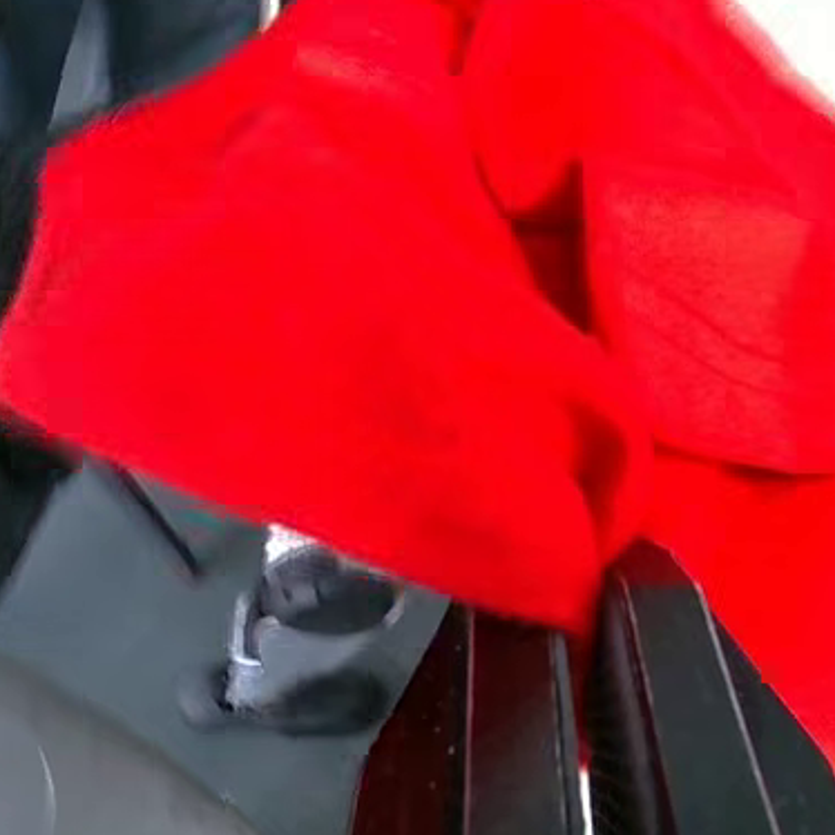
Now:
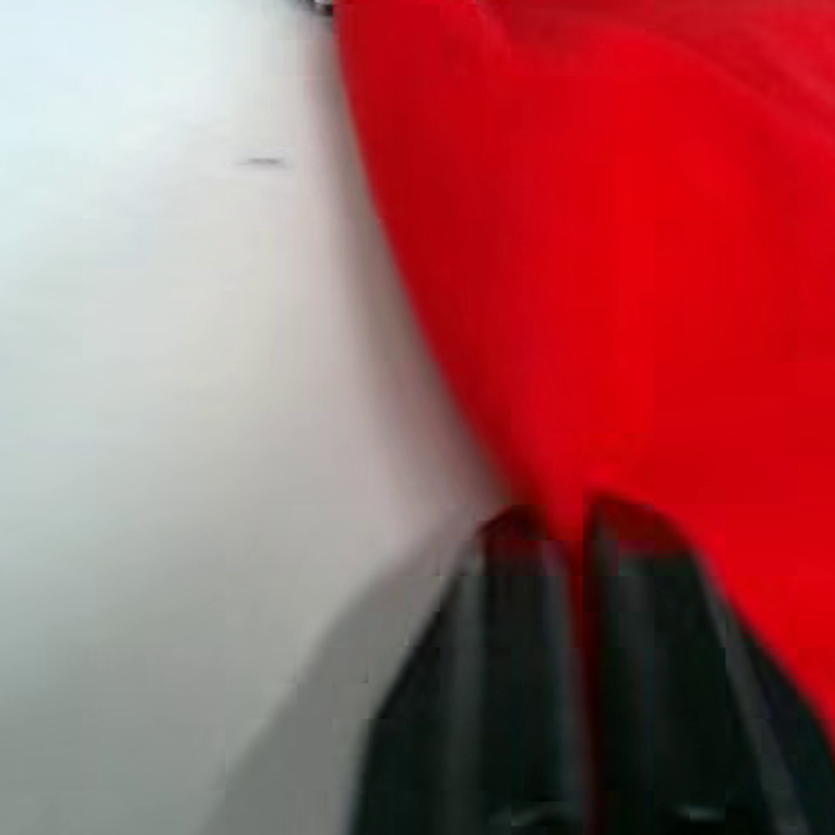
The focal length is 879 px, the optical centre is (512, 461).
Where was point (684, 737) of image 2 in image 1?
on the gripper
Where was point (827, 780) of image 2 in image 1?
on the gripper
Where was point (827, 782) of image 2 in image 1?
on the gripper
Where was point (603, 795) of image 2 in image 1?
on the gripper
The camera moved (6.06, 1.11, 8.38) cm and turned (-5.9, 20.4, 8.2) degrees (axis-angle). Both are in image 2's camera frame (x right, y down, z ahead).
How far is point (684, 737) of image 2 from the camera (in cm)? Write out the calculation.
Same point in image 1: it moves with the camera, so can't triangulate
Estimated depth ≈ 6.2 cm
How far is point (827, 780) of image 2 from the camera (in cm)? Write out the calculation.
Same point in image 1: it moves with the camera, so can't triangulate
Estimated depth ≈ 6.3 cm
